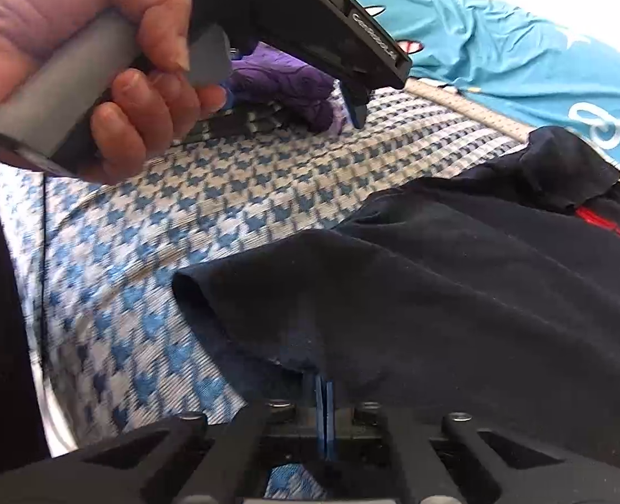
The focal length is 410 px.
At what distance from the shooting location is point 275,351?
7.07 inches

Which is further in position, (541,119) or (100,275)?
(541,119)

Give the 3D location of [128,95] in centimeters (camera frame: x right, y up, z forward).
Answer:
(-6.5, 5.7, 13.3)

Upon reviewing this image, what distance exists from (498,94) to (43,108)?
1.780ft

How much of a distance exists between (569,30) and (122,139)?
22.50 inches

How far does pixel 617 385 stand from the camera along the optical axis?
6.78 inches

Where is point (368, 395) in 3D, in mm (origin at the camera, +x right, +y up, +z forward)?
(25, -60, 167)

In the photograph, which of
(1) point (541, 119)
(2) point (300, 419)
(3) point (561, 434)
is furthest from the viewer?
(1) point (541, 119)

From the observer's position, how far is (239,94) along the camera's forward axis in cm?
33.2

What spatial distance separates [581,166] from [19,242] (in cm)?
49.6

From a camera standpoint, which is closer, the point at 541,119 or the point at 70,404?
the point at 70,404

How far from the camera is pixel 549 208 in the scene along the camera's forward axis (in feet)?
1.046

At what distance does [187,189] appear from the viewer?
285 mm

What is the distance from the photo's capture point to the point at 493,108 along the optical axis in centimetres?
48.8

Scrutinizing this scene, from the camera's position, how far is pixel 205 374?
175mm

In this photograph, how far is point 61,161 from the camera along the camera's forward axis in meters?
0.125

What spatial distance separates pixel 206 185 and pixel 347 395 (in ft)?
0.612

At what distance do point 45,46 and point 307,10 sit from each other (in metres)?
0.115

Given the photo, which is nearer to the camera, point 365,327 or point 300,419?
point 300,419

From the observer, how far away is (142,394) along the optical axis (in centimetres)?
17.2

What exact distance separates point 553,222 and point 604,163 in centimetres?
14.3

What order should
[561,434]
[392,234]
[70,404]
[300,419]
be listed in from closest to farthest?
[300,419], [561,434], [70,404], [392,234]

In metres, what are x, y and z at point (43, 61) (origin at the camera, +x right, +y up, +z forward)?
(-0.098, 0.072, 0.118)
